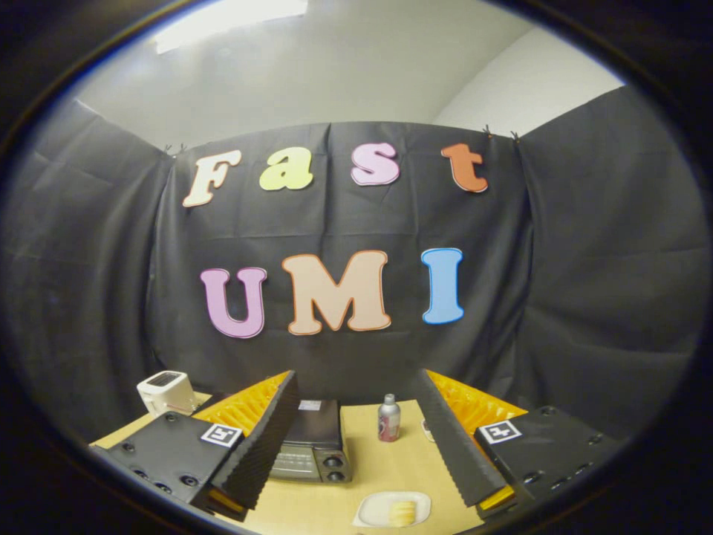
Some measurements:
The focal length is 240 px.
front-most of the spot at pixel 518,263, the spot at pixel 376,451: The spot at pixel 376,451.
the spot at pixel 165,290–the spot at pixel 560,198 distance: 1686 mm.
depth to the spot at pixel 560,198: 659 mm.
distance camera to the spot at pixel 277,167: 890 mm.
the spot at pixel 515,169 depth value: 868 mm.
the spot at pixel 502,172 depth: 869 mm.
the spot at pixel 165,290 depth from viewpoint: 814 mm.
